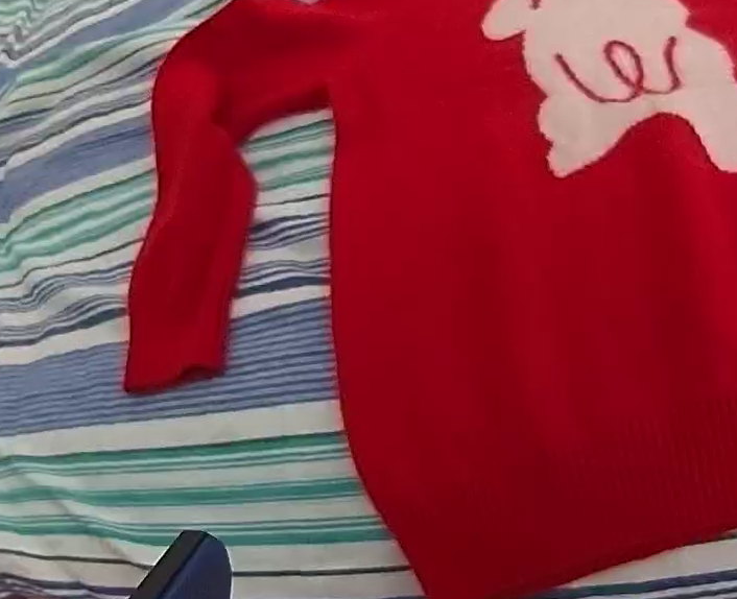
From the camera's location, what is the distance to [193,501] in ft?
0.93

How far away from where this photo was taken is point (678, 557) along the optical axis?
203mm

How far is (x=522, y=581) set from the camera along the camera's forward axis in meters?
0.22

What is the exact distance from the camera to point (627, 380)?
22.8 cm

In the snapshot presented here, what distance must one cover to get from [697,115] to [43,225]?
0.43 metres

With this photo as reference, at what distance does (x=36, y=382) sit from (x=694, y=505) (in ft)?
1.19

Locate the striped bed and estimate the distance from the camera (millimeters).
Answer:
(10, 248), 445 millimeters

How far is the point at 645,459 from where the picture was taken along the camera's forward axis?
0.703ft

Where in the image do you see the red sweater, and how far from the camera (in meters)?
(669, 248), 0.243 meters

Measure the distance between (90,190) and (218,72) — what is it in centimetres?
12.4

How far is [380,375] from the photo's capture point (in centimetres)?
26.9

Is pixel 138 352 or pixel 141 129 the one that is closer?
pixel 138 352

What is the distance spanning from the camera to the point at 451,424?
249 mm

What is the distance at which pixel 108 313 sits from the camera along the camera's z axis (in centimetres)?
35.5

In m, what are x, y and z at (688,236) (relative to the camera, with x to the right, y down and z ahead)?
(0.131, -0.028, 0.241)

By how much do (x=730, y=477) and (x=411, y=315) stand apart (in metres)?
0.15

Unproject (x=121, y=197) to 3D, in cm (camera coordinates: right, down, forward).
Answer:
(-16.7, -6.9, 40.7)

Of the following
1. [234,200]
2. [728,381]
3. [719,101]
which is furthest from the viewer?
[234,200]
